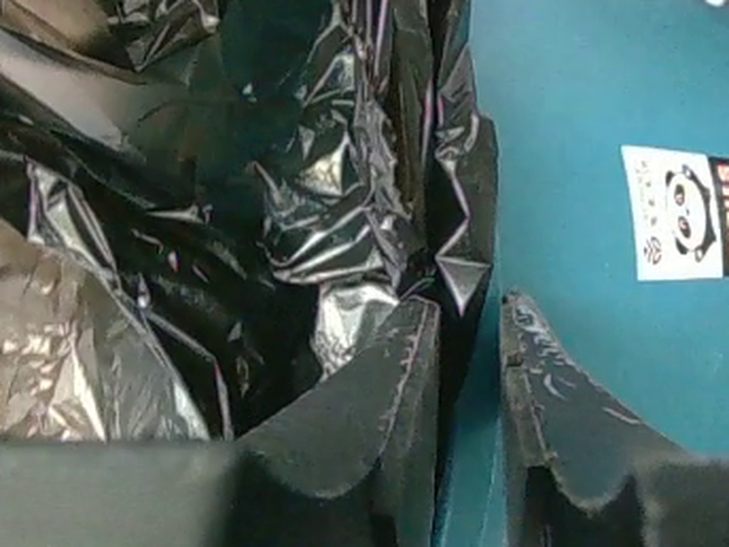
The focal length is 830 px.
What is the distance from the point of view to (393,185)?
0.142 metres

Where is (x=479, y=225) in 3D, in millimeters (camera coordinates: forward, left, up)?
(139, -20, 8)

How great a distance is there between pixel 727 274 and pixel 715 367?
0.023m

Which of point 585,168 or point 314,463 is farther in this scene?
point 585,168

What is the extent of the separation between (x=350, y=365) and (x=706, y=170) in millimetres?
130

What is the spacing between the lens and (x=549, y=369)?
10.2 cm

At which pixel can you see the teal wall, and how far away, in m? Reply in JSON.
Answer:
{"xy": [710, 238], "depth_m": 0.191}

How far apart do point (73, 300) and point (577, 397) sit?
0.118m

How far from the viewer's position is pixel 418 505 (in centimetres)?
10.3

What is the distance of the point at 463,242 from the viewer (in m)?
0.139

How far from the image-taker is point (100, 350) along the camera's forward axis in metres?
0.173

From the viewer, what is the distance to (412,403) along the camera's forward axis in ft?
0.318

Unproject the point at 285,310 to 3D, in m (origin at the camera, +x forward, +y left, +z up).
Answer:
(0.165, 0.015, -0.007)

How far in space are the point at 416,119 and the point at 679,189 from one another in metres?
0.083

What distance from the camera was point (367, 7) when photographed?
0.440ft

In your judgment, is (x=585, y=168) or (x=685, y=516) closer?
(x=685, y=516)

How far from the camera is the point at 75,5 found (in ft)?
0.508
